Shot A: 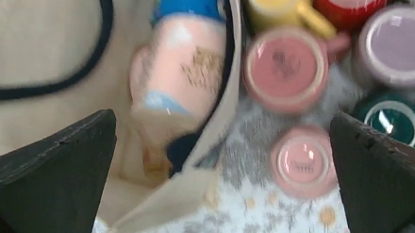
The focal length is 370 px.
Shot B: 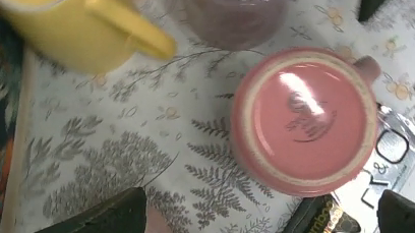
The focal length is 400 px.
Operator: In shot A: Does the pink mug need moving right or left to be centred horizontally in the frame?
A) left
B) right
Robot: A
